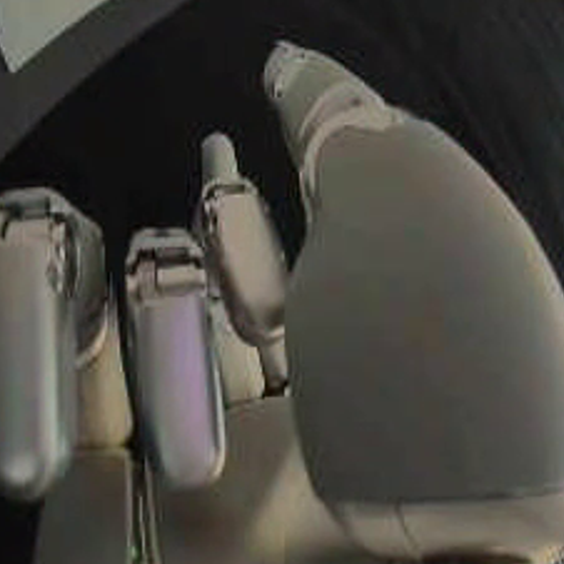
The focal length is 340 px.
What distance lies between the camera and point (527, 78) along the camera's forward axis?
1.003 metres

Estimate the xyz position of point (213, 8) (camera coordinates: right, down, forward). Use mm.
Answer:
(-82, -239, 318)

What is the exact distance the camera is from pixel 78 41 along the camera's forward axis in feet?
0.689

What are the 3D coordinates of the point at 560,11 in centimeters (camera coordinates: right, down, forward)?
(176.7, -129.5, 135.2)

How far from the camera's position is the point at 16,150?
0.745ft

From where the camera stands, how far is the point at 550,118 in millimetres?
1050

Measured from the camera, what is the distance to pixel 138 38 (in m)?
0.274

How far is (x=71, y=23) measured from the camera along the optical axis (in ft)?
0.585

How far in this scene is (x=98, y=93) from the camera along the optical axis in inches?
10.30

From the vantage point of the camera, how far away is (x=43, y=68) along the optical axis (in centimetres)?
19.7

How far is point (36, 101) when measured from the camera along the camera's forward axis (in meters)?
0.214

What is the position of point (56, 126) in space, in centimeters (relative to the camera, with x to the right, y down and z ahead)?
(-20.0, -9.8, 24.4)
